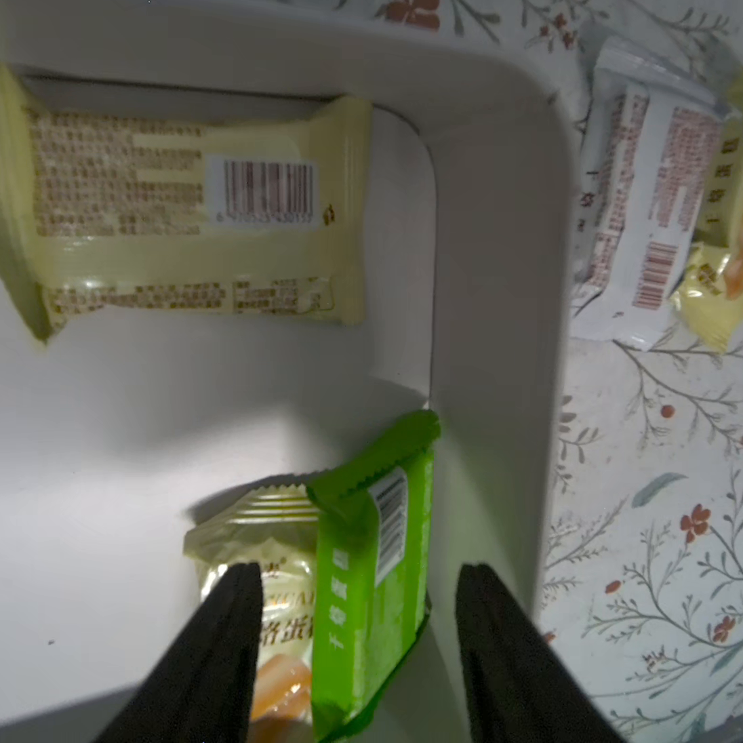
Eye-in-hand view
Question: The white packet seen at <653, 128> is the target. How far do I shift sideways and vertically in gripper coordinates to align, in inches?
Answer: It's 3.5 inches right and 3.0 inches up in the gripper's frame.

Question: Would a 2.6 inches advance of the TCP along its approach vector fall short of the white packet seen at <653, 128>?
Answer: Yep.

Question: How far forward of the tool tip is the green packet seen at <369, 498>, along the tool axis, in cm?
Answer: 2.0 centimeters forward.

